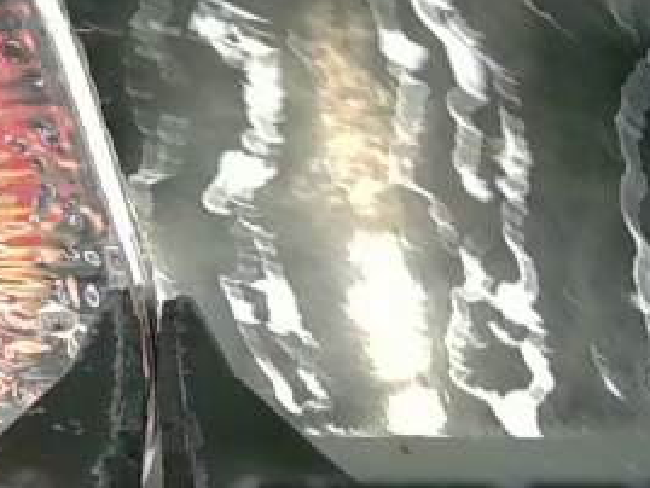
1. Which is closer to where the photo was taken from, the surface at 646,68 or the surface at 141,73?
The surface at 646,68.
2. Estimate depth: the surface at 457,419. In meters, please. No need to be exact.
Roughly 0.26 m.
3. Camera distance of the surface at 634,237 in meters? No need to be exact.
0.23 m.
4. Find the depth of the surface at 414,358. In meters, please. No need to be exact.
The surface at 414,358 sits about 0.26 m away.
